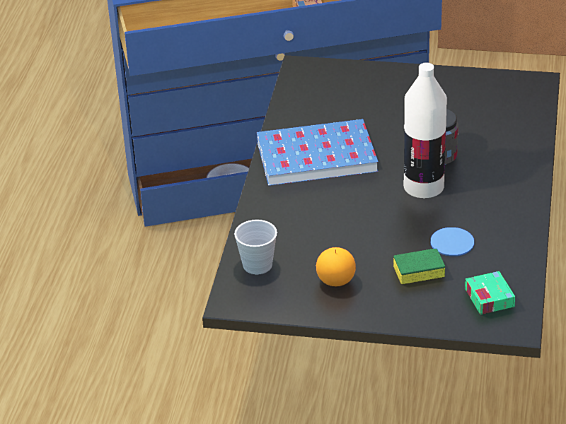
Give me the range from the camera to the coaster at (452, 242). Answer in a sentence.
The depth is 3.40 meters.
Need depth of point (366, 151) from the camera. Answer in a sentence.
It's about 3.62 meters away.
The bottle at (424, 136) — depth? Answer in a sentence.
It's about 3.42 meters away.
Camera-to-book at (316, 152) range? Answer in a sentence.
The depth is 3.62 meters.
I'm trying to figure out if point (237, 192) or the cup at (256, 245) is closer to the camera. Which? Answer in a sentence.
The cup at (256, 245) is nearer the lens.
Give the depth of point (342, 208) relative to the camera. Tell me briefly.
Around 3.51 meters.
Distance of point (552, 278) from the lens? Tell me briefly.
About 4.62 meters from the camera.
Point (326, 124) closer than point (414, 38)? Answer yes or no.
yes
